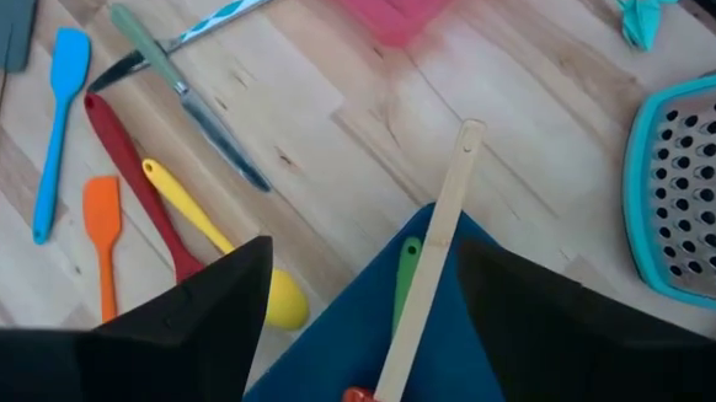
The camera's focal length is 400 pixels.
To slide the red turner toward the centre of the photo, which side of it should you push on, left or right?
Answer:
Left
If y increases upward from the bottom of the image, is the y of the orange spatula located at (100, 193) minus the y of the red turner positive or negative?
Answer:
Negative
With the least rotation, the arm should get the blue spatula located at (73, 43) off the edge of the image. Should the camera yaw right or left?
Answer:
Right
